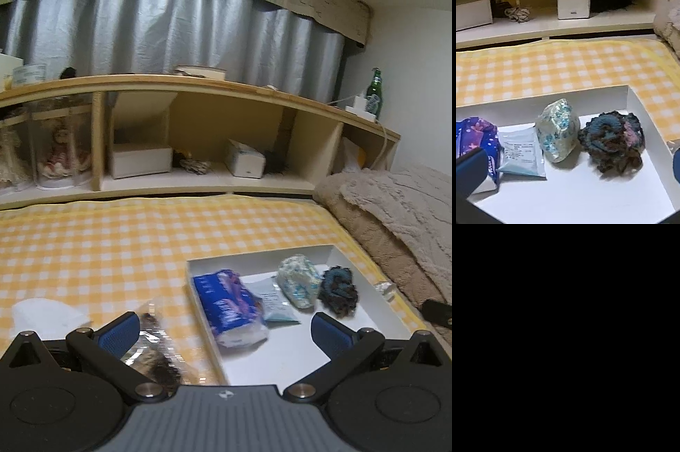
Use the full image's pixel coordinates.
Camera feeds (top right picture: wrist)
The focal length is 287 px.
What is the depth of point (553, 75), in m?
0.591
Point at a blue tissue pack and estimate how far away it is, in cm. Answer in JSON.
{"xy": [461, 143], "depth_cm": 36.2}
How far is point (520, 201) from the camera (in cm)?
33.9
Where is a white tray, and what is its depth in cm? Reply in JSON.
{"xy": [630, 99], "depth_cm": 47.0}
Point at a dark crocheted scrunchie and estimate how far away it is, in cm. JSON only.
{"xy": [611, 145], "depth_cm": 35.8}
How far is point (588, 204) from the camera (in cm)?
33.8
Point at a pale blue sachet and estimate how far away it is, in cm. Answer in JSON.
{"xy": [521, 154], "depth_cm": 39.7}
